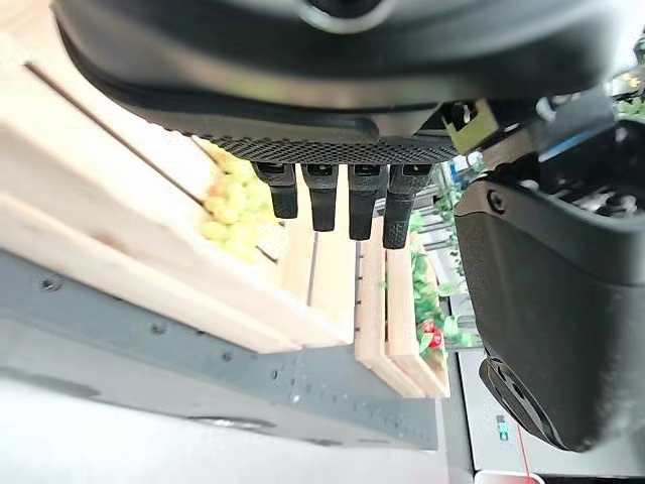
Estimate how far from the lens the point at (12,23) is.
Approximately 206 mm
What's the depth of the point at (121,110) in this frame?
Approximately 268 mm
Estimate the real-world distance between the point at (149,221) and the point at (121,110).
Approximately 156 mm
